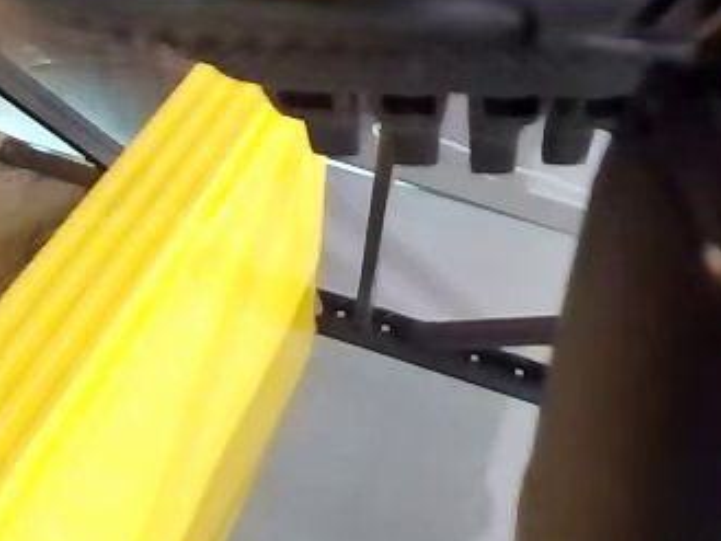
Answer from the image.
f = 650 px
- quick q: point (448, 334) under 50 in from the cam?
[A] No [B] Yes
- B
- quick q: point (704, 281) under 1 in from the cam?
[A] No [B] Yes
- A
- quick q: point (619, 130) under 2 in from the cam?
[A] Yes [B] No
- B
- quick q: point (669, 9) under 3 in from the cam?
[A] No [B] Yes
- B
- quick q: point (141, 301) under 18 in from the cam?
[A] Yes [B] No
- A
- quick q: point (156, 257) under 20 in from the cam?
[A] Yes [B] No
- A
